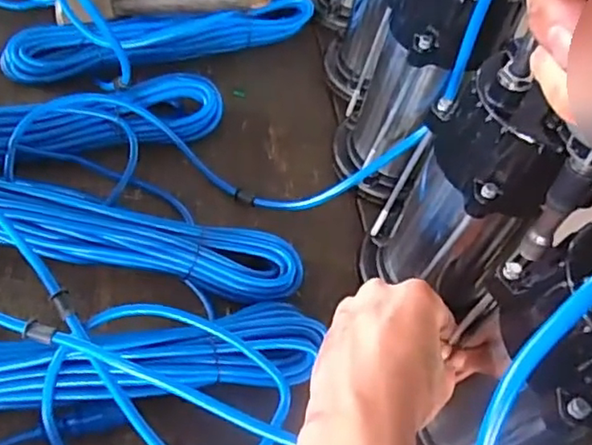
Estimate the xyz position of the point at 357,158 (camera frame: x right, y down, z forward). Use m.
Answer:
(0.059, -0.062, 0.576)

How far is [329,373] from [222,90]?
1.372 ft

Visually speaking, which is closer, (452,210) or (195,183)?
(452,210)

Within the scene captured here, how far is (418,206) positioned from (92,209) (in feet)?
0.862

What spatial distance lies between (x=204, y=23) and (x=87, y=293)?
12.92 inches

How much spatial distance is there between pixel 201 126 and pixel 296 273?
188 mm

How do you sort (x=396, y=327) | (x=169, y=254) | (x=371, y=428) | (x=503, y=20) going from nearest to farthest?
1. (x=371, y=428)
2. (x=396, y=327)
3. (x=503, y=20)
4. (x=169, y=254)

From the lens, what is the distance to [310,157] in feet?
1.991

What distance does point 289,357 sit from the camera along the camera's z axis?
44.6 centimetres

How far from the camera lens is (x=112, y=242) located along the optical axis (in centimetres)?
46.6

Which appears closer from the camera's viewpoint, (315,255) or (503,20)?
(503,20)

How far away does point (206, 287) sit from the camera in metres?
0.485

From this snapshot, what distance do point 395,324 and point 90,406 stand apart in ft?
0.760

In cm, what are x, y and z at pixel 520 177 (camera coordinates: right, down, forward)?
(13.0, -2.6, 35.2)

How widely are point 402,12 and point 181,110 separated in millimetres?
265

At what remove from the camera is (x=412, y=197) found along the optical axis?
0.480 metres

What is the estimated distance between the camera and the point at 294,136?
621mm

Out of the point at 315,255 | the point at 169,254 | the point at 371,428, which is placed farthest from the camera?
the point at 315,255

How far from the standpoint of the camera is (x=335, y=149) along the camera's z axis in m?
0.595

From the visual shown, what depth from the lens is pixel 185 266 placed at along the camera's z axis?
47.9 centimetres

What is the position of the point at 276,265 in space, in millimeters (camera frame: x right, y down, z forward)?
(-16, 36, 491)

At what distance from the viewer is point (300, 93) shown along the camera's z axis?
675mm
